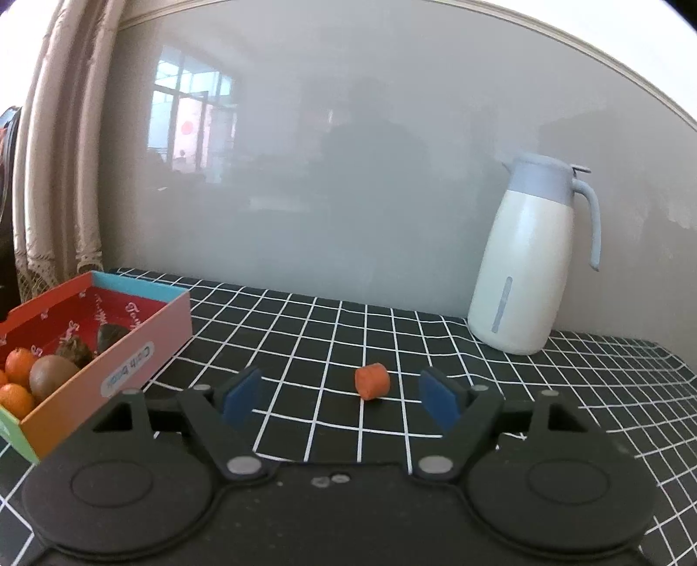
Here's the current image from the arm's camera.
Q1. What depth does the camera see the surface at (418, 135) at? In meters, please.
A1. 0.434 m

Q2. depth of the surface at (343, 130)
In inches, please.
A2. 17.4 in

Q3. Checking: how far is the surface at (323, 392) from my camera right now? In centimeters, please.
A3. 29.2 cm

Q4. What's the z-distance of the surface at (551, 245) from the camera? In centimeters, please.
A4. 33.8 cm

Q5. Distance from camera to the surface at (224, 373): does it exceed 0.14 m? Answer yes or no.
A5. Yes

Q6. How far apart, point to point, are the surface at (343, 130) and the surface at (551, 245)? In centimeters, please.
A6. 33.3 cm

